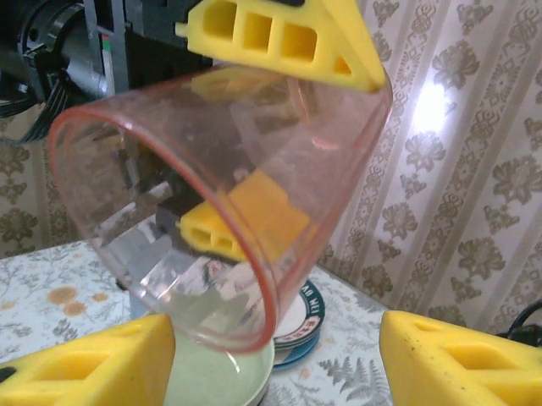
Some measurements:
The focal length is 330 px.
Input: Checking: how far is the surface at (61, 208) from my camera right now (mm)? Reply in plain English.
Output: Roughly 673 mm from the viewpoint.
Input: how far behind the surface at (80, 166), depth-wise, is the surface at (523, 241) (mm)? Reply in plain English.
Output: Estimated 383 mm.
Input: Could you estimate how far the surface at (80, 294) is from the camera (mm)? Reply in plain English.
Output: About 517 mm.
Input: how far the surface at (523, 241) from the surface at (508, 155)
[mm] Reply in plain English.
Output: 130 mm
